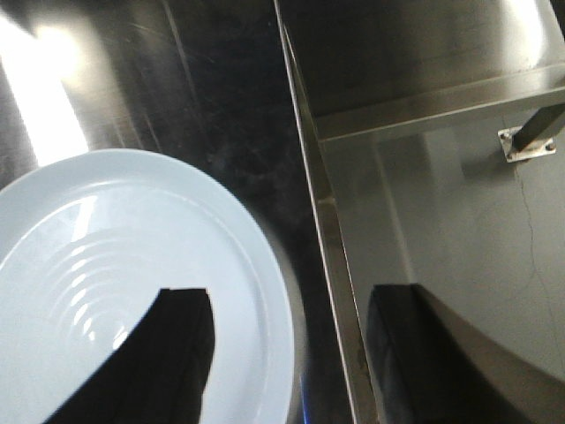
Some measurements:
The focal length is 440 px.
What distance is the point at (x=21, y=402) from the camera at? Roughly 21.5 centimeters
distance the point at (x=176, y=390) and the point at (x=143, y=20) Roughly 24.2 centimeters
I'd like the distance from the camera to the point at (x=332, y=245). Roughly 22.0 centimeters
